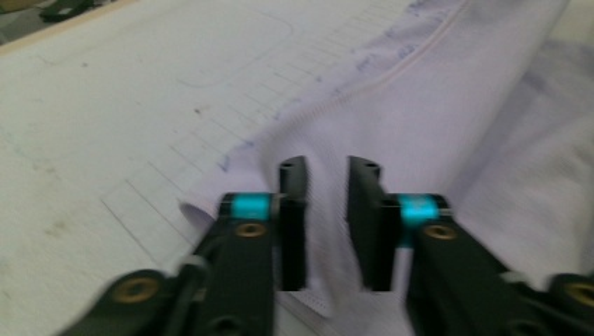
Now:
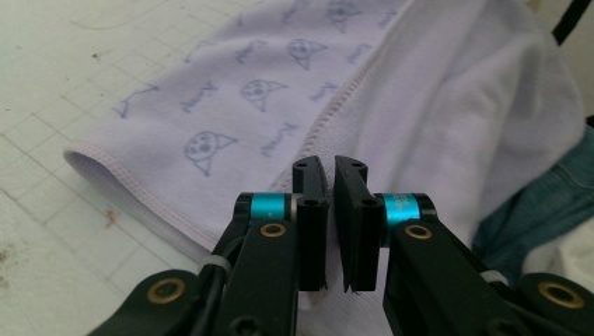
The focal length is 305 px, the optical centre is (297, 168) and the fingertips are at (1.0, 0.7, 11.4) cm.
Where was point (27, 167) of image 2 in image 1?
[145, 211]
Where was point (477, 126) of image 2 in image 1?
[571, 192]
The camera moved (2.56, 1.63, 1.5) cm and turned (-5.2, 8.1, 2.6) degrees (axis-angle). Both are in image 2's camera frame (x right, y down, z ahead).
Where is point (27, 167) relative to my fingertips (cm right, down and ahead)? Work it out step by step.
Same point in image 1: (145, 211)
Lens distortion: small
Corrected for the turn = (145, 211) rotated by (5.2, -8.1, -2.6) degrees = (90, 194)
Disparity in x = 90 - 27 = 63 px
Pixels from centre = 90 - 297 = -207 px
Depth = (focal length × move right - pixels from centre × move ahead) / disparity = (305 × 2.56 - (-207) × 1.5) / 63 = (780.8 - (-310.5)) / 63 = 1091.3 / 63 = 17.3 cm
Right of the camera ≈ -15.5 cm
Down from the camera ≈ 0.0 cm
Offset = (right, down, depth) - fingertips = (-15.5, 0.0, 17.3) - (1.0, 0.7, 11.4) = (-16.5, -0.7, 5.9) cm
Between the fingers? no
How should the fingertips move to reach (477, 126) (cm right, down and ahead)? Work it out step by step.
Same point in image 1: (571, 192)
Lens distortion: small
Corrected for the turn = (571, 192) rotated by (5.2, -8.1, -2.6) degrees = (501, 153)
Disparity in y = 153 - 126 = 27 px
Pixels from centre = 153 - 168 = -15 px
Depth = (focal length × move down - pixels from centre × move ahead) / disparity = (305 × 1.63 - (-15) × 1.5) / 27 = (497.15 - (-22.5)) / 27 = 519.65 / 27 = 19.2 cm
Right of the camera = (x - centre x) × depth / focal length = (477 - 297) × 19.2 / 305 = 11.3 cm
Down from the camera = (y - centre y) × depth / focal length = (126 - 168) × 19.2 / 305 = -2.6 cm
Offset = (right, down, depth) - fingertips = (11.3, -2.6, 19.2) - (1.0, 0.7, 11.4) = (10.3, -3.3, 7.8) cm
Between the fingers? no
